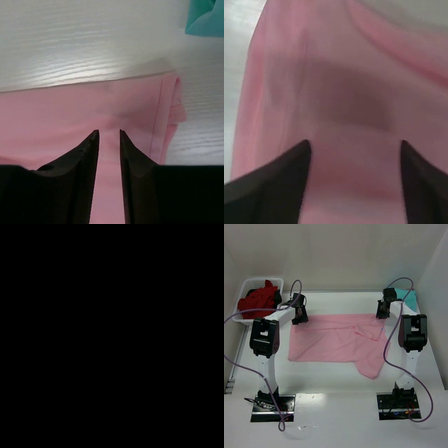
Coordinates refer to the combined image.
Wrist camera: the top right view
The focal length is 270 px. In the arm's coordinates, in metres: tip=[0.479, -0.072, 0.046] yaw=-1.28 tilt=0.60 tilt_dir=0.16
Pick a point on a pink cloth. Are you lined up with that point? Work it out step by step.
Pink cloth: pixel (420, 83)
Going straight down, the gripper lands at: (352, 130)
Error right in the picture ≈ 0.042 m
Error up in the picture ≈ 0.029 m
Picture right, in the arm's axes = (cos(yaw), sin(yaw)) = (cos(-1.28), sin(-1.28)) = (0.287, -0.958)
Picture up, in the arm's axes = (-sin(yaw), cos(yaw)) = (0.958, 0.287)
Move = error right × picture right + error up × picture up = 0.042 × (0.287, -0.958) + 0.029 × (0.958, 0.287) = (0.040, -0.032) m
New position = tip + move = (0.479, -0.072) + (0.040, -0.032) = (0.519, -0.104) m
Length of the move = √(0.040² + (-0.032)²) = 0.051 m
Lined up (within 0.02 m)? 0.051 ≥ 0.02, so no
